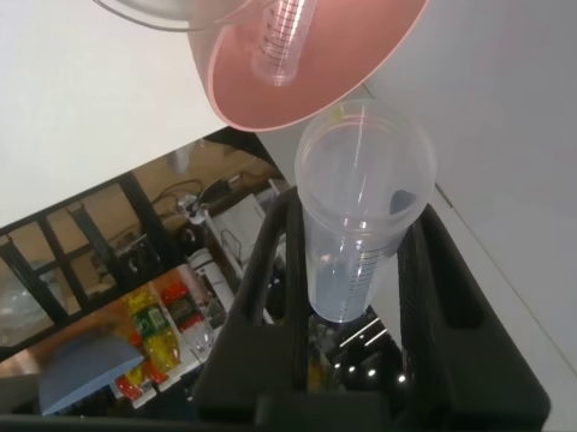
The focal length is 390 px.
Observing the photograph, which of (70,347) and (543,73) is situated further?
(70,347)

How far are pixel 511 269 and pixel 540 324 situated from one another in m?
0.063

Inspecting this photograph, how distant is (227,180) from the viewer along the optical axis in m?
1.999

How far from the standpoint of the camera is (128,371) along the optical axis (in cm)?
82.9

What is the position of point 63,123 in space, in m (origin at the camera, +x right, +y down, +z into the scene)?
(-0.149, -0.062, 0.269)

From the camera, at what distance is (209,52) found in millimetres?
171

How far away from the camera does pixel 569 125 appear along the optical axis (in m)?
0.253

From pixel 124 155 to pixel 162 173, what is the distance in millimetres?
1321

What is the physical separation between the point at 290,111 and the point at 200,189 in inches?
66.69

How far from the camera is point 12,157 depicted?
0.893 feet

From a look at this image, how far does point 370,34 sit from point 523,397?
0.256 meters

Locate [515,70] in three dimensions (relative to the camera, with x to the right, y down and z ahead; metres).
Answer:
(0.164, -0.106, 0.271)

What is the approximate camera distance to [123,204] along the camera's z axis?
85.3 cm

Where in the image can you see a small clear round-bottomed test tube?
(349, 216)

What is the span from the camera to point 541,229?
0.315 metres

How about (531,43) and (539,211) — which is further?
(539,211)

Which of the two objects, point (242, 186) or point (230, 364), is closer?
point (230, 364)

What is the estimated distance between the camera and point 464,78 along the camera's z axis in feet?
1.025
